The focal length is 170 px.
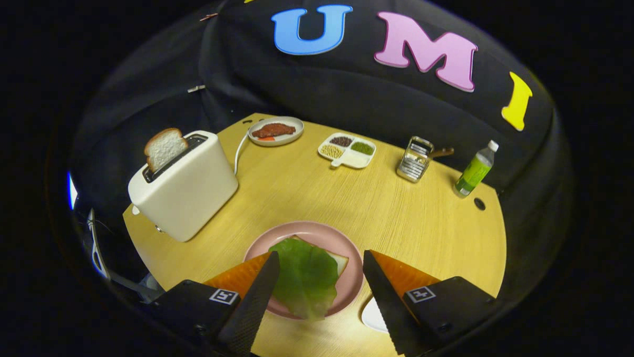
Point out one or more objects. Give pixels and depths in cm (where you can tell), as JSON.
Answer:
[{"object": "leafy greens", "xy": [306, 275]}, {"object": "white toaster", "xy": [185, 187], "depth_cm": 24.4}, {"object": "wooden tabletop", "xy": [382, 211], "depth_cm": 35.2}, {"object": "pink plate", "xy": [353, 285], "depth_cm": 22.3}]

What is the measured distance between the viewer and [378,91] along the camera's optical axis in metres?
0.50

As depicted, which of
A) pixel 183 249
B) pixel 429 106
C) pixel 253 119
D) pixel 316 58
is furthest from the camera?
pixel 253 119

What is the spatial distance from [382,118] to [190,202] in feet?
2.12

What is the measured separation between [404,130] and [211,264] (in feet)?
2.40

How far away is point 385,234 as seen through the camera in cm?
31.0

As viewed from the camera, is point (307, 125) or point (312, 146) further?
point (307, 125)

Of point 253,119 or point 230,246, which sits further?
point 253,119

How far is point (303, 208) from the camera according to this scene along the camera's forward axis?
1.185 ft

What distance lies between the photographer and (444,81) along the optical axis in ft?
1.15

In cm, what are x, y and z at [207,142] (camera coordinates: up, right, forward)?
(8.2, -20.7, 27.6)

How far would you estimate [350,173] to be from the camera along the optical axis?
44.4 cm

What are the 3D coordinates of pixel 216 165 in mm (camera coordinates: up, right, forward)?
(31, -200, 302)

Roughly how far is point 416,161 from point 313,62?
1.770ft

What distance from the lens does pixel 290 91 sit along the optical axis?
0.65 m

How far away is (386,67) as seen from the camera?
0.42 metres

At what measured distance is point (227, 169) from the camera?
33.7 cm

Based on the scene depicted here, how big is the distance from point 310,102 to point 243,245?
2.093 feet
